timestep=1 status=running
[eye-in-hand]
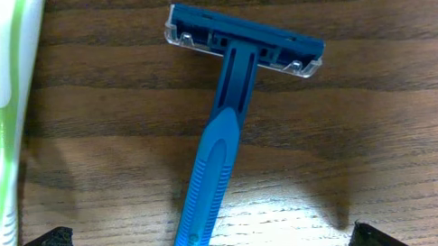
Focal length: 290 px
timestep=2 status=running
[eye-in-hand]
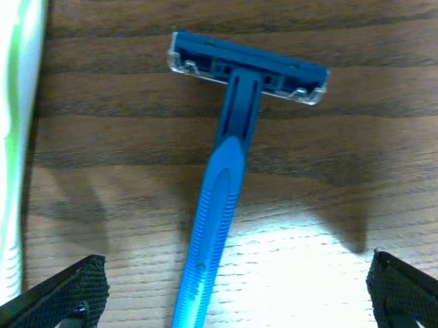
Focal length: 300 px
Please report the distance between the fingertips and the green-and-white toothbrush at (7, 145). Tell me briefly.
I'd put it at 0.08 meters.

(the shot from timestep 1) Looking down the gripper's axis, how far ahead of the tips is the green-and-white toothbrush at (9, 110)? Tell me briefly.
Close to 0.01 meters.

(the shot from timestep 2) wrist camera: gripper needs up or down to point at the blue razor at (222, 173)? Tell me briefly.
Needs to go up.

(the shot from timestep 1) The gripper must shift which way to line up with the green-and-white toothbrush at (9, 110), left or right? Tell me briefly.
Left for the green-and-white toothbrush at (9, 110).

